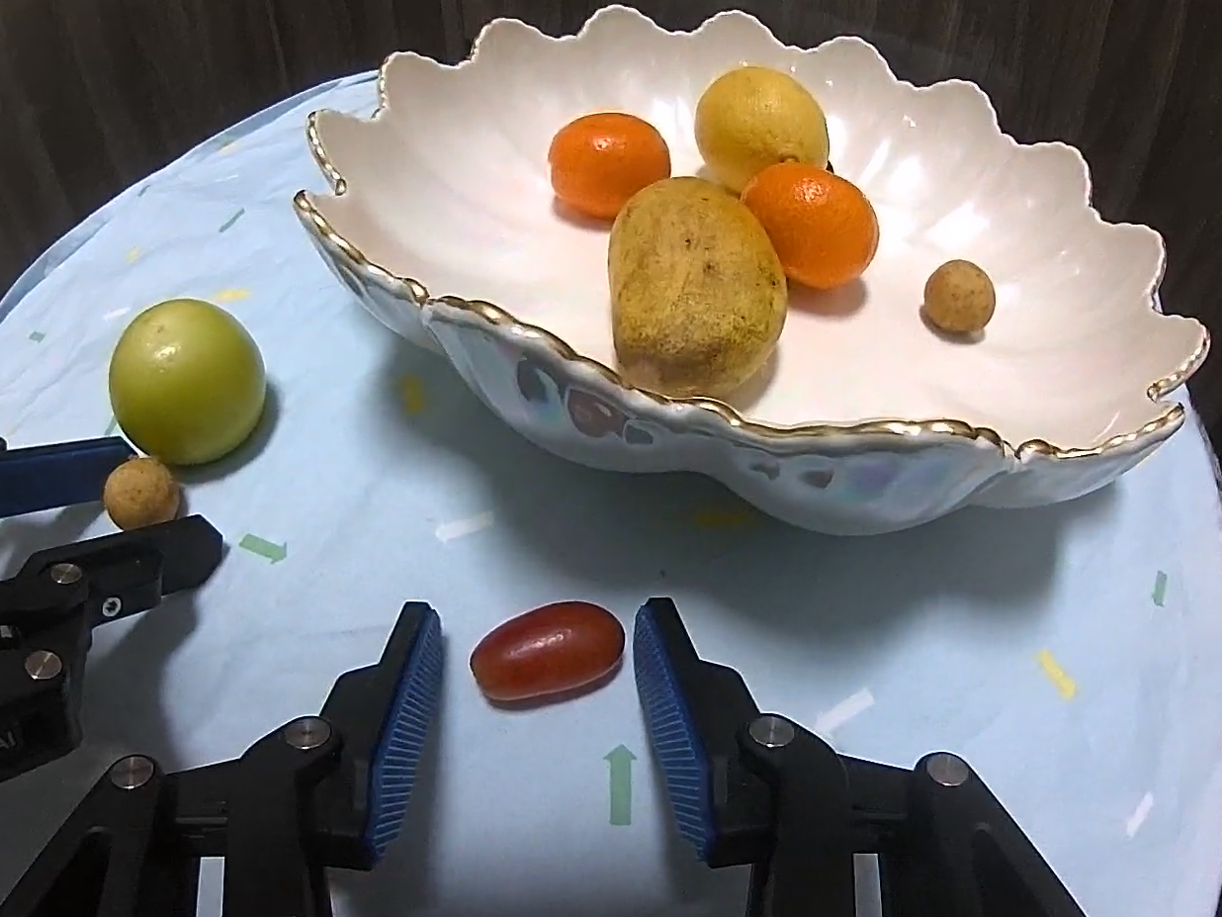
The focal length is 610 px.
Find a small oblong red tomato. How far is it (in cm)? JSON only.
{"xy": [557, 648], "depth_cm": 11.2}
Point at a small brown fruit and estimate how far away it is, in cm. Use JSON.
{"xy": [139, 492], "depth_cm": 13.5}
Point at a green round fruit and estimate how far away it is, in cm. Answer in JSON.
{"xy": [183, 367], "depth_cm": 13.8}
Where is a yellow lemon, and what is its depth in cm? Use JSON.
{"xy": [760, 117], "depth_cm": 18.5}
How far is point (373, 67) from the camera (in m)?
0.72
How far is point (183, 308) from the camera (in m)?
0.14
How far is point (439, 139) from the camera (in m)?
0.20
